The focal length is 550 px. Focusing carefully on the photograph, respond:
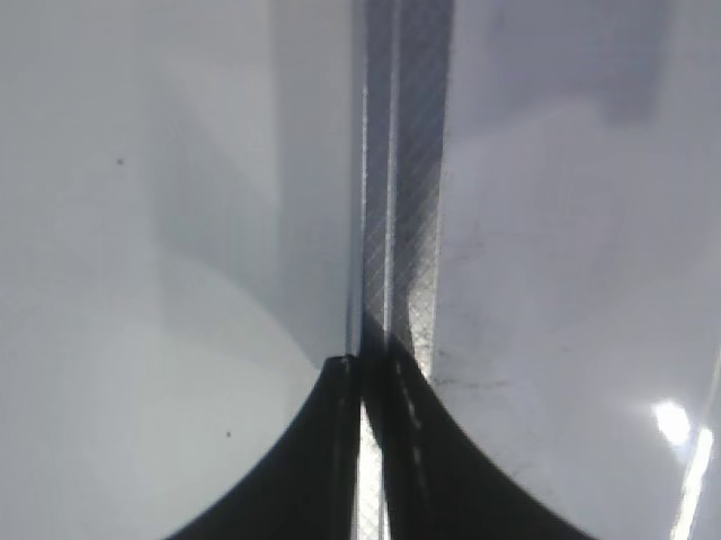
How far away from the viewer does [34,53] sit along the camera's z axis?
10.0 centimetres

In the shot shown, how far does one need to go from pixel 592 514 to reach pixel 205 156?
0.420 feet

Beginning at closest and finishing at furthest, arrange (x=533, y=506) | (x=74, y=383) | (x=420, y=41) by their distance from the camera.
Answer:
(x=533, y=506)
(x=420, y=41)
(x=74, y=383)

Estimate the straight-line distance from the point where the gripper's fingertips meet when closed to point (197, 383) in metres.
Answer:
0.04

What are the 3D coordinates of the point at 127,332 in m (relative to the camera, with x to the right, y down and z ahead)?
(-0.050, 0.017, 0.119)

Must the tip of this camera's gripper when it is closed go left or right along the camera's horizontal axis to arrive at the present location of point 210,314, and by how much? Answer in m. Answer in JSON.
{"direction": "left", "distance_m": 0.035}

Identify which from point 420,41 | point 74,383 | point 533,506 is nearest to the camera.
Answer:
point 533,506

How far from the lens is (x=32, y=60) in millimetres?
100

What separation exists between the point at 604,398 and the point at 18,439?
134 mm

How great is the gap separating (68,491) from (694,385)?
0.15 m

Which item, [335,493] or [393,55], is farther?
[393,55]

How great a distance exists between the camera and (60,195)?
108 millimetres

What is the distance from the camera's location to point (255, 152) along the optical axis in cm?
10.9

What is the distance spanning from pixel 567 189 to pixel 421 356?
4.7 centimetres

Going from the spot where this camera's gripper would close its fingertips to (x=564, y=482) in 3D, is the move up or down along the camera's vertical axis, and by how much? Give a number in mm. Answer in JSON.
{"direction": "down", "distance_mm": 25}

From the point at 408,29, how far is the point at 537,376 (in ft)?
0.26

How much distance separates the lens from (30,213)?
0.11 m

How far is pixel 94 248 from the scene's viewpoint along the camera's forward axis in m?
0.11

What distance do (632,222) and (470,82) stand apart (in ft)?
0.15

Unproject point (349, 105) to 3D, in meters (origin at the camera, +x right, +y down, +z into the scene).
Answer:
(-0.002, -0.028, 0.106)

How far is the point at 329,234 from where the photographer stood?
4.51 inches

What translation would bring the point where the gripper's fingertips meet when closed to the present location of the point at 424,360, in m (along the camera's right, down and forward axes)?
(0.012, -0.007, 0.002)

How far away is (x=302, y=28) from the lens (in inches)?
4.03

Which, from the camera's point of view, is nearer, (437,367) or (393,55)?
(393,55)

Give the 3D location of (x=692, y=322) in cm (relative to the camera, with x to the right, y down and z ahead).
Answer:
(7.4, 1.6, 12.6)

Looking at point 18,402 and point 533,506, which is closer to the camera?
point 533,506

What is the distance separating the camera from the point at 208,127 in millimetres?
107
